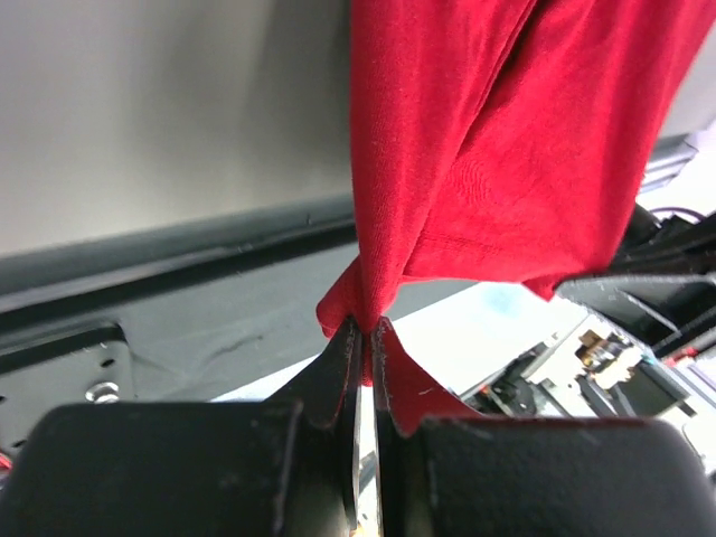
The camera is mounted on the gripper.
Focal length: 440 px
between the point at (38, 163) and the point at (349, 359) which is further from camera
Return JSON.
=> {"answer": "point at (38, 163)"}
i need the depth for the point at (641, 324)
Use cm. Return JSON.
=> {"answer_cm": 30.3}
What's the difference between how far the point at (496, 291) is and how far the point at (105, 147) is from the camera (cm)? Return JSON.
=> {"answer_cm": 39.6}
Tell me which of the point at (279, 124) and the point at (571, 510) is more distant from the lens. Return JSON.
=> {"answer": "point at (279, 124)"}
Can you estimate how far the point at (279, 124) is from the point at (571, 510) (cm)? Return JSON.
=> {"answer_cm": 17.0}
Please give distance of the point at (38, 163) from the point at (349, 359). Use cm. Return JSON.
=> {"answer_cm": 11.3}
